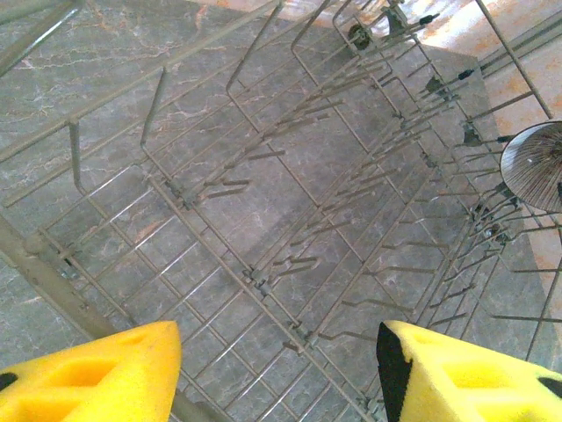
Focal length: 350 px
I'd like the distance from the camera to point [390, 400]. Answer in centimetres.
~8.9 cm
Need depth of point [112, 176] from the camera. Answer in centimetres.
~32.6 cm
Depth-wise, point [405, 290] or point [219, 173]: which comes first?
Point [219, 173]
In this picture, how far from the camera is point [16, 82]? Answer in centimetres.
~30.7 cm
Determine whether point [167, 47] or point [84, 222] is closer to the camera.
Point [84, 222]
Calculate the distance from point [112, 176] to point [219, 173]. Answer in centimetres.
~10.7 cm
